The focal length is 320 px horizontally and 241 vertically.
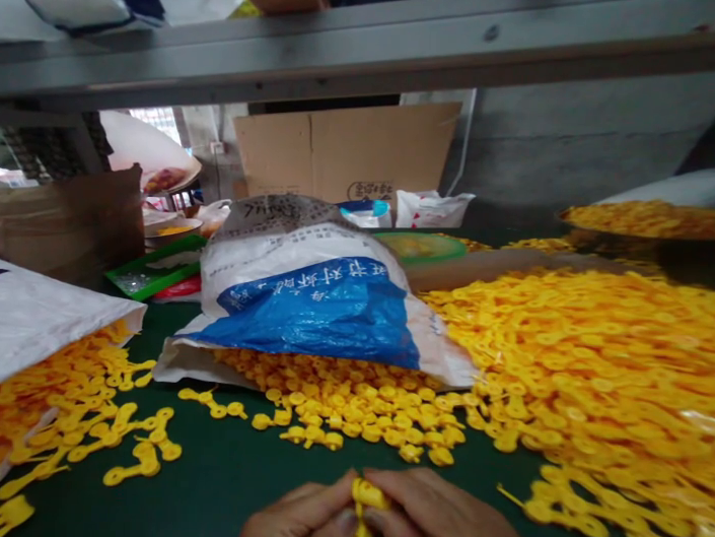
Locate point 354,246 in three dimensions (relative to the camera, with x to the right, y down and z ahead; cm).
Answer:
(-0.8, -4.0, 45.8)

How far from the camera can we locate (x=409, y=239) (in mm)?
997

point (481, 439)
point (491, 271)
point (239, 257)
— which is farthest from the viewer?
point (491, 271)

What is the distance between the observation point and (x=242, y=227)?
1.812 ft

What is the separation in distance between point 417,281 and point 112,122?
2431 mm

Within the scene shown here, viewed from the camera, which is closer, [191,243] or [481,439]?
[481,439]

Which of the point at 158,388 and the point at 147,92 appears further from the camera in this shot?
the point at 147,92

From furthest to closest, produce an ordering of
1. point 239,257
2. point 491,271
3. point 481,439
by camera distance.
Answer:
point 491,271
point 239,257
point 481,439

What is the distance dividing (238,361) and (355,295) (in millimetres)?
210

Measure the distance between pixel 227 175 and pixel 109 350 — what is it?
7.063 ft

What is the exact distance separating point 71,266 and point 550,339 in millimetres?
739

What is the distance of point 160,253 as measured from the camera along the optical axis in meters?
0.68

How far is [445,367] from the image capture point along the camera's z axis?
1.408 ft

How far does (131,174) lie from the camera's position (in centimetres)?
61.0

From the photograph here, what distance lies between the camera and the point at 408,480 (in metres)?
0.22

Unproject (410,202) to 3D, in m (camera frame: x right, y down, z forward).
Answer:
(0.305, -0.547, 2.216)

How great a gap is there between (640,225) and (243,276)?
36.11 inches

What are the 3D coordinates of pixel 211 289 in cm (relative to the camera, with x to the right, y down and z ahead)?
(-23.4, 4.5, 47.7)

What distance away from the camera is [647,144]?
2.17 meters

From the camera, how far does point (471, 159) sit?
7.569ft

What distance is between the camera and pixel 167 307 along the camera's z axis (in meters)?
0.59

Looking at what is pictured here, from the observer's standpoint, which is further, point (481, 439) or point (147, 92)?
point (147, 92)

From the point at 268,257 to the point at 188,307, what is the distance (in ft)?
0.99
